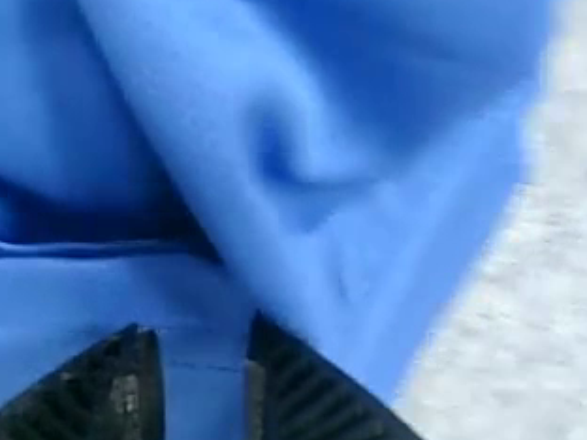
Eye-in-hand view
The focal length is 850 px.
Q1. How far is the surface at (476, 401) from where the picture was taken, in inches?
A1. About 9.6 inches

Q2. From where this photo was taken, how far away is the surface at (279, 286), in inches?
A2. About 5.5 inches

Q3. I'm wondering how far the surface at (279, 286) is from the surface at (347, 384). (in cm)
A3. About 2.7 centimeters

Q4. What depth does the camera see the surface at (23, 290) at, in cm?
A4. About 13.6 centimeters

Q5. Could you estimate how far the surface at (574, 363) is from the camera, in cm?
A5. About 25.7 centimeters

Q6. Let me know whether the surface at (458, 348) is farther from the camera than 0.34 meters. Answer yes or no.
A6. No

